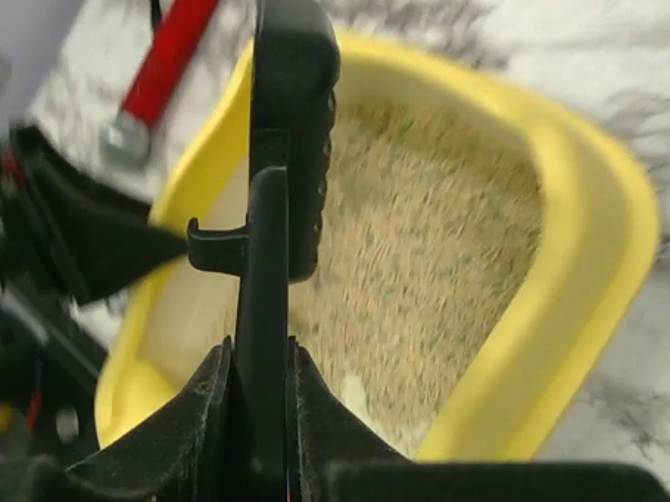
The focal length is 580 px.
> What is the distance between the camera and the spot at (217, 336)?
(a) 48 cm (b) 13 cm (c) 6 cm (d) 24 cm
(a) 48 cm
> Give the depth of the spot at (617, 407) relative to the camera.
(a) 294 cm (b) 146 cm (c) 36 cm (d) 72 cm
(c) 36 cm
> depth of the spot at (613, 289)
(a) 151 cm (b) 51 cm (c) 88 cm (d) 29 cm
(d) 29 cm
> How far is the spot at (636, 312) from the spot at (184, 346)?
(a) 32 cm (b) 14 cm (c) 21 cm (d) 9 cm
(a) 32 cm
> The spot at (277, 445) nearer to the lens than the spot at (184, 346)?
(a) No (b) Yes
(b) Yes
